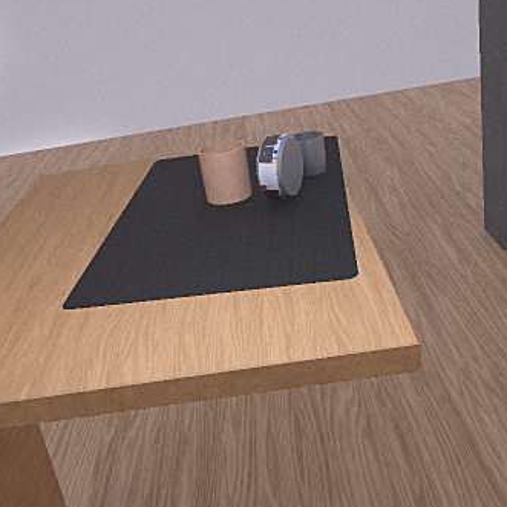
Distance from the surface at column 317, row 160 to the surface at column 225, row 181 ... 6 inches
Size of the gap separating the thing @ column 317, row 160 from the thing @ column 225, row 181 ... 3 inches
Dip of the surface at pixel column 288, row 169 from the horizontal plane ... 90 degrees
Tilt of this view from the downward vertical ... 67 degrees
